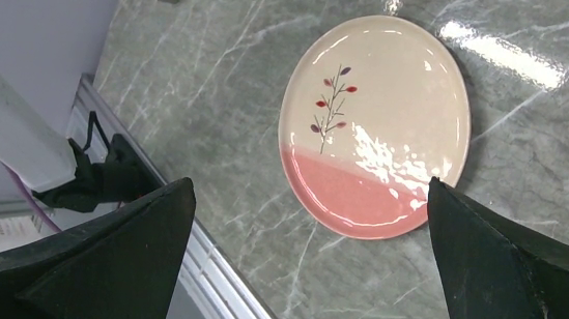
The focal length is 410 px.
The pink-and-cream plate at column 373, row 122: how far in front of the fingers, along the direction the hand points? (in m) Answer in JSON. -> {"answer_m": 0.176}
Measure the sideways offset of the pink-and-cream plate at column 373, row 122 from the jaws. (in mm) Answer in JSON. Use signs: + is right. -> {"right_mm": 52}
